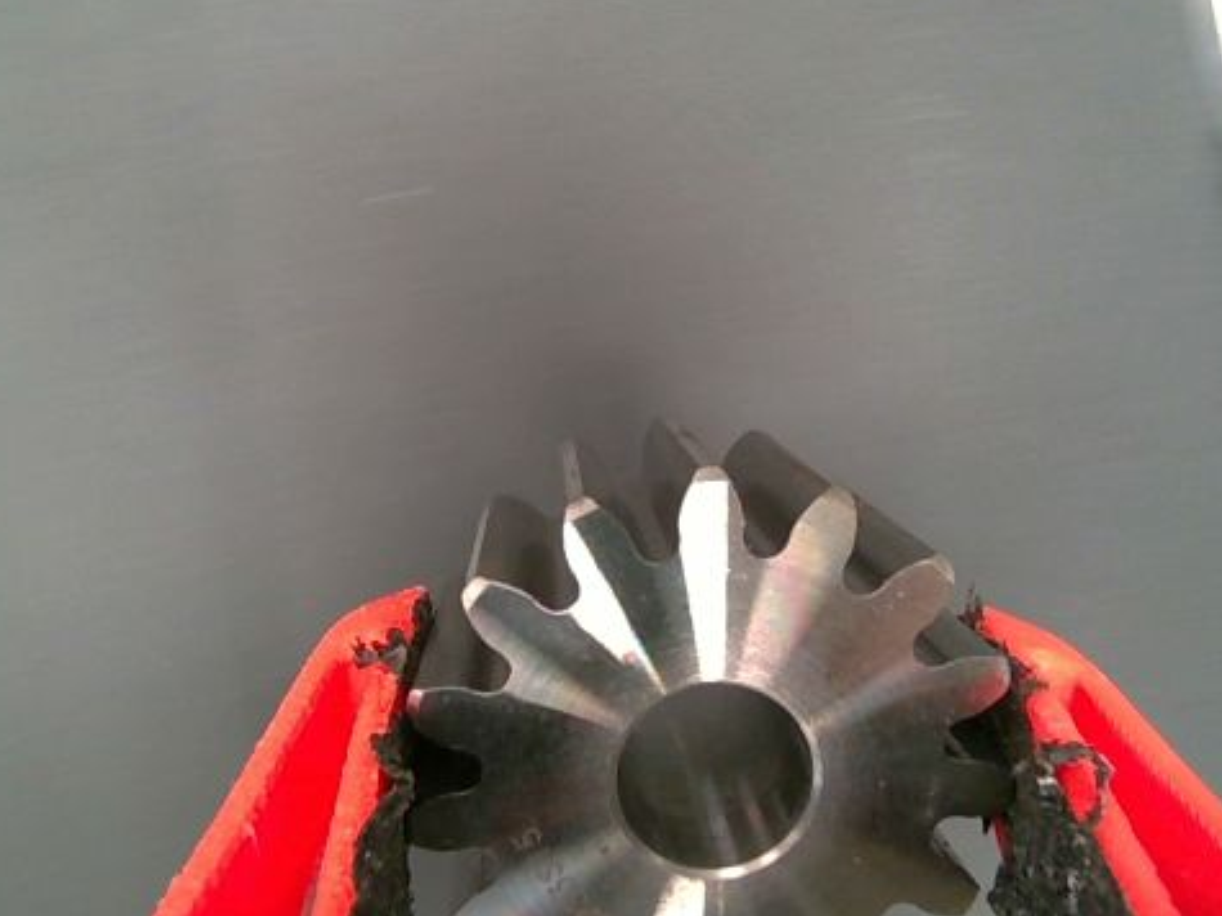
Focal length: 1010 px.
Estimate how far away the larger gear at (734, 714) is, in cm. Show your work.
Physical size ~ 4.4 cm
Opposite edges: (412, 714), (973, 714)
Size in the image = 973 - 412 = 561 px
Depth = focal length * physical size / size in the image = 1010 * 4.4 / 561 = 7.9 cm
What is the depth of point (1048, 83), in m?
0.171
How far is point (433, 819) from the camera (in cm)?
7.8
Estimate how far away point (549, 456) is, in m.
0.172
